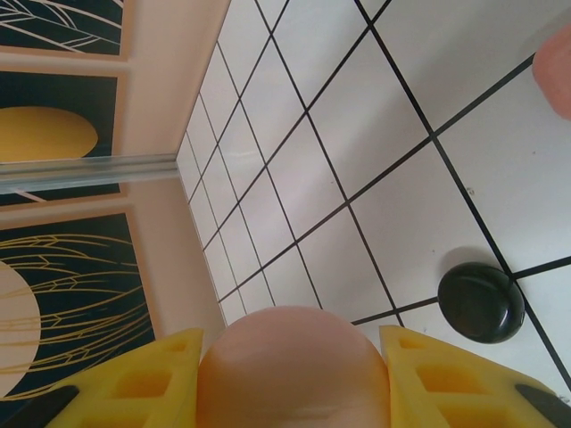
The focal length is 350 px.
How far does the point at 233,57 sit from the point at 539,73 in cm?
36.2

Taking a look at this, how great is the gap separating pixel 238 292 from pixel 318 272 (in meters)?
0.226

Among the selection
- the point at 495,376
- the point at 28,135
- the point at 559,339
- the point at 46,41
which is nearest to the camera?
the point at 495,376

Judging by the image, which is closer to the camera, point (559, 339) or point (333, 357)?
point (333, 357)

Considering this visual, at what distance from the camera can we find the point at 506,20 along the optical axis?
0.187 metres

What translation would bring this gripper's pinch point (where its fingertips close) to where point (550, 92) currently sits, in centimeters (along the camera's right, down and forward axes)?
(12.2, -9.3, 7.1)

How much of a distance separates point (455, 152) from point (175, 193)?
0.638 meters

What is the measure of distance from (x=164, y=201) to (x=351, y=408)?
72.1 cm

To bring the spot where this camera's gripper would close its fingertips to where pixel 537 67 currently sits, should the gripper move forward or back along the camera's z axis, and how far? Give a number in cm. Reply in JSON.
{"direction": "forward", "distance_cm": 7.3}

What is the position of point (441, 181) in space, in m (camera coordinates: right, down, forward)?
(0.104, -0.024, 0.234)

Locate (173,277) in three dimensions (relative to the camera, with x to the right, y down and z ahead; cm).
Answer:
(-21.7, 11.7, 68.5)

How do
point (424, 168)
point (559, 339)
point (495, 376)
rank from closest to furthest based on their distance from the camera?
1. point (495, 376)
2. point (559, 339)
3. point (424, 168)

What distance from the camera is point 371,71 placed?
0.268 meters

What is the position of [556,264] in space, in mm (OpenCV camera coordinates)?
(145, 25, 186)

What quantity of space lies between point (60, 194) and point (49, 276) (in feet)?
0.518

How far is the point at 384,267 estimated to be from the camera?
0.289m

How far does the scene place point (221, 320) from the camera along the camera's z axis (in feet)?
2.142

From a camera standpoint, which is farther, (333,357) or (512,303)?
(512,303)

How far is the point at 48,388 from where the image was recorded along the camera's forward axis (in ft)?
0.207

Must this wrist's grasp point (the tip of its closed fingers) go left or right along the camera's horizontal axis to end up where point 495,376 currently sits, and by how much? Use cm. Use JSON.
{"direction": "right", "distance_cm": 3.8}

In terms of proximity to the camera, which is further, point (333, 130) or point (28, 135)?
point (28, 135)

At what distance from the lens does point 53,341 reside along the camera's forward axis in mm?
565

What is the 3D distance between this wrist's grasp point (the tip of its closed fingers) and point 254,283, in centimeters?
41.4

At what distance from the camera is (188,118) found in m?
0.622

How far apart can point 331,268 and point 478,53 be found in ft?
0.714

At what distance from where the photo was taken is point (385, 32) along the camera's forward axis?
0.825ft

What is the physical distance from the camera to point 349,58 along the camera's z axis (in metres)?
0.285
